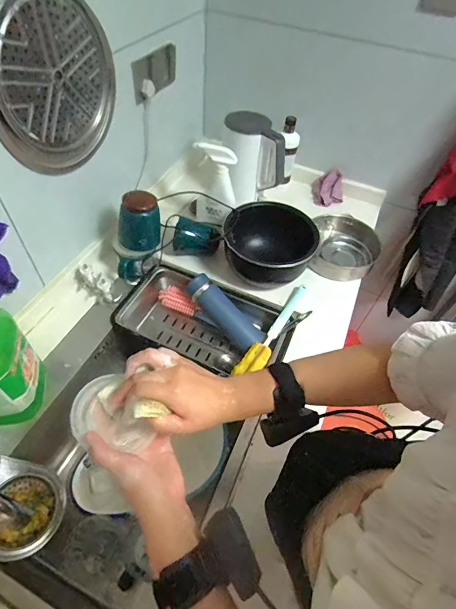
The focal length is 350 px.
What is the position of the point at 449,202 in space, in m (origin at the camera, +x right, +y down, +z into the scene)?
(0.593, -0.274, 0.939)

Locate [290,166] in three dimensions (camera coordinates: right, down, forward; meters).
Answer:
(0.203, -0.451, 1.126)

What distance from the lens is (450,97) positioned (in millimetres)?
877

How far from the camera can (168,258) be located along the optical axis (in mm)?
916

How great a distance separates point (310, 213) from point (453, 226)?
40.9 cm

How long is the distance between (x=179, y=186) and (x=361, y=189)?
571 millimetres

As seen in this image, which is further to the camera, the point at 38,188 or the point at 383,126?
the point at 383,126

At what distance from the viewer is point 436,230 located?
1.055 meters

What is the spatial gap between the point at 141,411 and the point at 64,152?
1.751 feet

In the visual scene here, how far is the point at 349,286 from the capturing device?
36.45 inches

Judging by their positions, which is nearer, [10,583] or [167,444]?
[167,444]

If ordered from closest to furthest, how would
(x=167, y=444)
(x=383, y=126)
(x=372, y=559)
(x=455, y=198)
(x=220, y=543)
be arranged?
(x=372, y=559), (x=220, y=543), (x=167, y=444), (x=455, y=198), (x=383, y=126)

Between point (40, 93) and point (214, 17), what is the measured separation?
0.739 m

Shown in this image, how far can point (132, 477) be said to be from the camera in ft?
1.167

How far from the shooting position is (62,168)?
0.660 meters

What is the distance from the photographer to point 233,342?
2.716 ft

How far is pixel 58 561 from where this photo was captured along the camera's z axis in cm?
65.7

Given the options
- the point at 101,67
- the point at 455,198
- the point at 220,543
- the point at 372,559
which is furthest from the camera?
the point at 455,198

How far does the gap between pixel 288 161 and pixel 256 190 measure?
0.651 feet

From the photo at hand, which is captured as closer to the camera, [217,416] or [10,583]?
[217,416]

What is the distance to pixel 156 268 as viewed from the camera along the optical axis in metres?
0.904

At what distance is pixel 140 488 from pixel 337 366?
25.3 cm

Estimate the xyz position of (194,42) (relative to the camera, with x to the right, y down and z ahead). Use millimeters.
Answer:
(-95, -737, 955)
